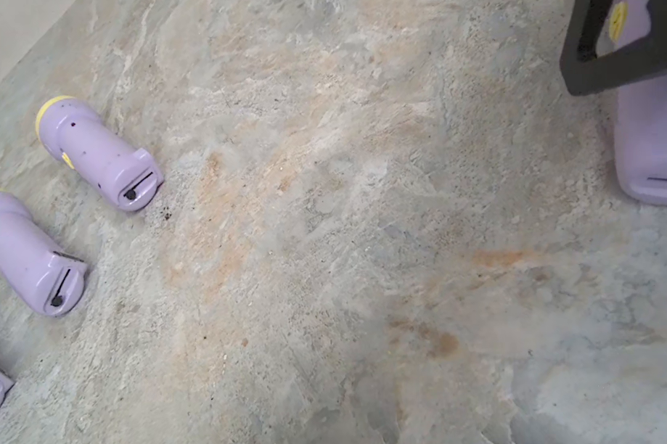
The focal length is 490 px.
* **range to the purple flashlight at (107, 161):** 12.1 inches
* **spatial distance the purple flashlight at (107, 161) to the smooth lilac plastic flashlight at (44, 273):** 2.9 inches
* **breadth of the purple flashlight at (107, 161):** 1.3 inches
* **the smooth lilac plastic flashlight at (44, 273) depth estimate:** 11.3 inches
